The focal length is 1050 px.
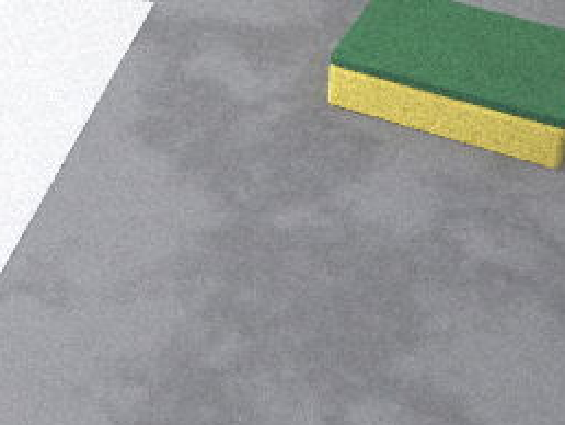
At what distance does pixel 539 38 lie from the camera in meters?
0.47

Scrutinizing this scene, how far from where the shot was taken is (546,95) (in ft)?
1.44

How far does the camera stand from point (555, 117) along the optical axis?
42.7cm

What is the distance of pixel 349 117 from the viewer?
468 millimetres

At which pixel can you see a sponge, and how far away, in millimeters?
(465, 73), 448 millimeters
